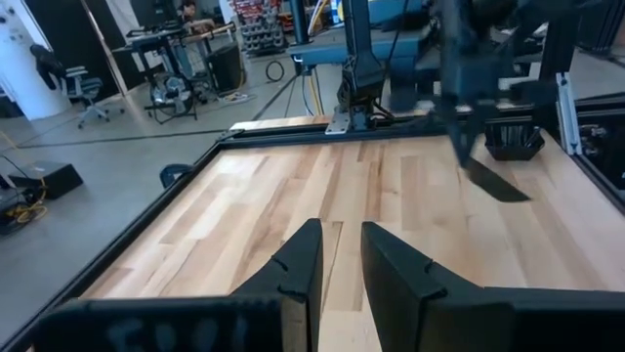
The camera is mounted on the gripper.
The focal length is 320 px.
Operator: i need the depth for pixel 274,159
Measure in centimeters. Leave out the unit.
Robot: 71.2
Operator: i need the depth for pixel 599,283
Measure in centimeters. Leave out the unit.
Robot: 32.8
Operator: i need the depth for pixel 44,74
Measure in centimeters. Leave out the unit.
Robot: 425.3
